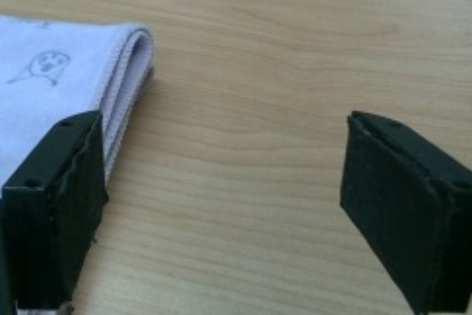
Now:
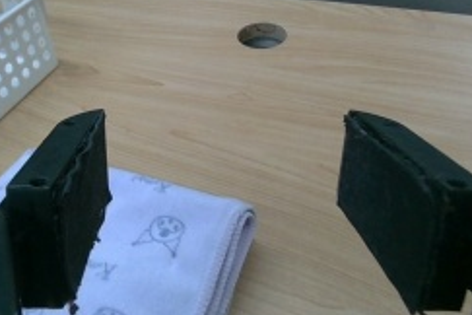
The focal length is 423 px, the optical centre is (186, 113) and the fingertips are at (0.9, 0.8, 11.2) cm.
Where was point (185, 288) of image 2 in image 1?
[65, 110]
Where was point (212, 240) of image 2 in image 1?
[99, 61]
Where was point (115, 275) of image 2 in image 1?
out of view
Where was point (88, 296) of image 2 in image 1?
out of view
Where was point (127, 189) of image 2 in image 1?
[4, 31]
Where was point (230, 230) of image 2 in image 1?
[118, 47]
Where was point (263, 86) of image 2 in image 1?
out of view
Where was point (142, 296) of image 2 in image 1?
[13, 124]
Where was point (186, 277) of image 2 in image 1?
[67, 101]
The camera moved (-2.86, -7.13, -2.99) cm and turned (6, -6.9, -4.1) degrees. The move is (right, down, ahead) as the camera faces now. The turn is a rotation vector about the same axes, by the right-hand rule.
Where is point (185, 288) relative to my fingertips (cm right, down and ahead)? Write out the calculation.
Same point in image 1: (65, 110)
Lens distortion: small
With the camera's turn undone = (65, 110) rotated by (-6, 6.9, 4.1) degrees = (117, 147)
Parallax in y = 147 - 288 = -141 px
Pixels from centre = 147 - 113 = 34 px
Depth = (focal length × move down - pixels from centre × move ahead) / parallax = (423 × (-7.13) - 34 × (-2.99)) / (-141) = (-3015.99 - (-101.66)) / (-141) = -2914.33 / (-141) = 20.7 cm
Right of the camera = (x - centre x) × depth / focal length = (185 - 186) × 20.7 / 423 = 0.0 cm
Down from the camera = (y - centre y) × depth / focal length = (288 - 113) × 20.7 / 423 = 8.6 cm
Offset = (right, down, depth) - fingertips = (0.0, 8.6, 20.7) - (0.9, 0.8, 11.2) = (-0.9, 7.8, 9.5) cm
Between the fingers? no
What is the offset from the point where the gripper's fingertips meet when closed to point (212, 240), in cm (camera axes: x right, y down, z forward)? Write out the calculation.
Same point in image 1: (99, 61)
Lens distortion: small
With the camera's turn undone = (99, 61) rotated by (-6, 6.9, 4.1) degrees = (154, 102)
Parallax in y = 102 - 240 = -138 px
Pixels from centre = 102 - 113 = -11 px
Depth = (focal length × move down - pixels from centre × move ahead) / parallax = (423 × (-7.13) - (-11) × (-2.99)) / (-138) = (-3015.99 - 32.89) / (-138) = -3048.88 / (-138) = 22.1 cm
Right of the camera = (x - centre x) × depth / focal length = (212 - 186) × 22.1 / 423 = 1.4 cm
Down from the camera = (y - centre y) × depth / focal length = (240 - 113) × 22.1 / 423 = 6.6 cm
Offset = (right, down, depth) - fingertips = (1.4, 6.6, 22.1) - (0.9, 0.8, 11.2) = (0.5, 5.8, 10.9) cm
Between the fingers? no
